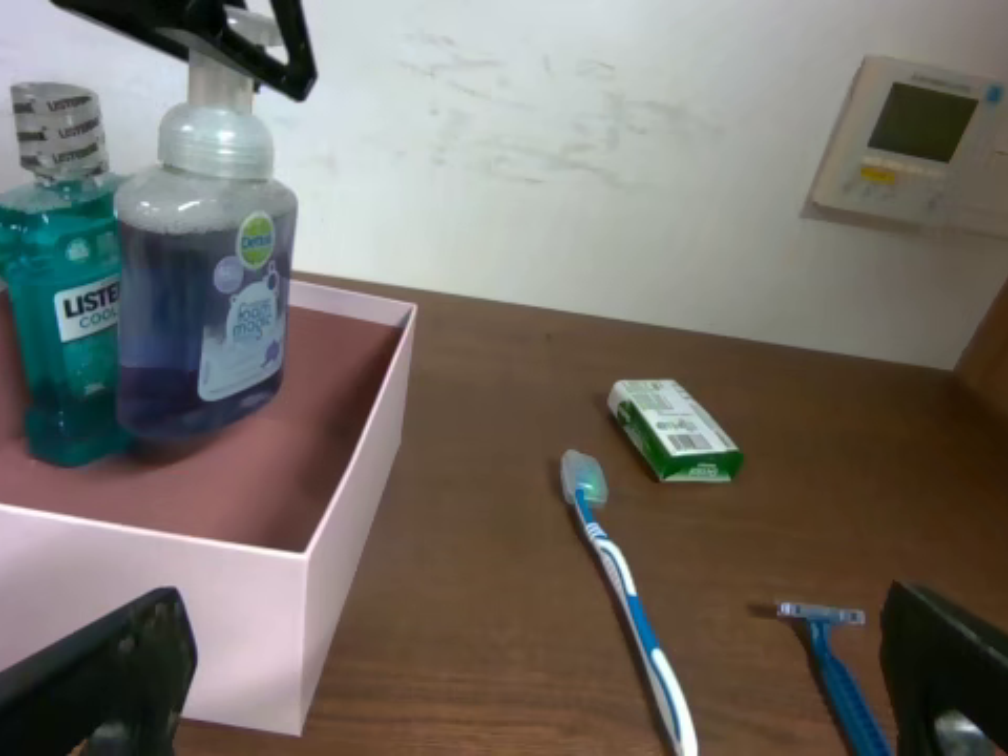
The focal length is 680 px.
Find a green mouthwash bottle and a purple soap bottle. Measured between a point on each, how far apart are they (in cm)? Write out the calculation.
Green mouthwash bottle: pixel (55, 276), depth ≈ 28.8 cm
Purple soap bottle: pixel (206, 297), depth ≈ 26.2 cm
Offset across the image ≈ 7.8 cm
Depth offset = 28.8 - 26.2 = 2.6 cm
Straight-line distance = sqrt(offset across the image^2 + depth offset^2) = sqrt(7.8^2 + 2.6^2) = 8.2 cm
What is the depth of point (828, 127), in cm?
57.7
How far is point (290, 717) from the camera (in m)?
0.242
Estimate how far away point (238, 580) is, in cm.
21.4
